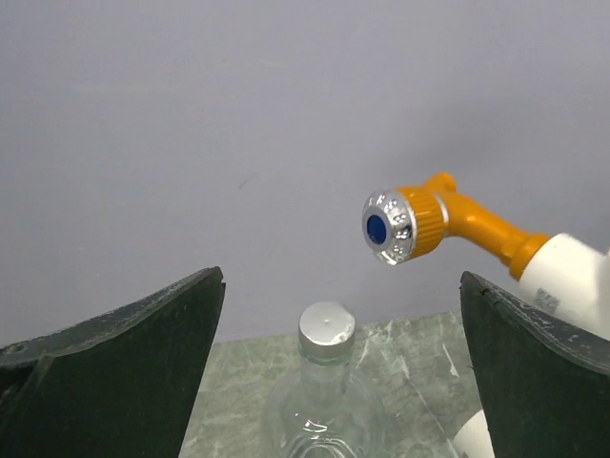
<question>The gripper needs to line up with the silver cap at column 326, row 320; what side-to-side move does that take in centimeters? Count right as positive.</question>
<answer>-1.2</answer>
